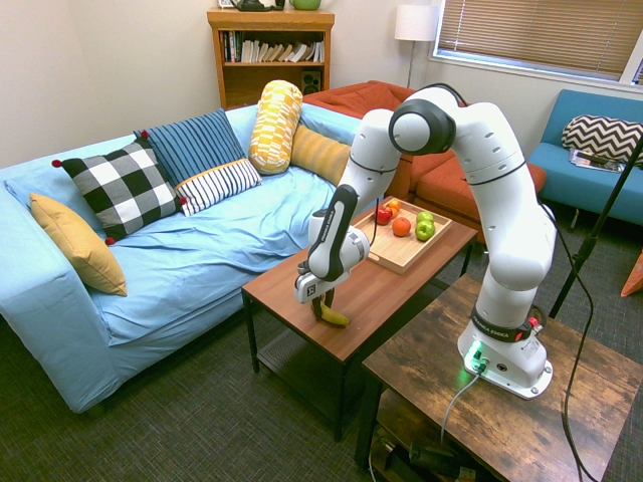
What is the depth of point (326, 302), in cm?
122.4
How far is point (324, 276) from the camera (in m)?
0.99
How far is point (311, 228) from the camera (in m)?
1.06
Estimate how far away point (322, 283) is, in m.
1.15
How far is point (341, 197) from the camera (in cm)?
90.5
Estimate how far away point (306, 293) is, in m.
1.12
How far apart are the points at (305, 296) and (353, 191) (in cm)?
37.1
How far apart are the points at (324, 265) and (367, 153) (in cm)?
28.7
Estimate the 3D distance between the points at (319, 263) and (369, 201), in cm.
19.6
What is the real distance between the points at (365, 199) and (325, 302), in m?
0.45
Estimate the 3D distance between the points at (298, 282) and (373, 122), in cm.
48.0
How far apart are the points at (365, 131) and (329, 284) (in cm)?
48.7
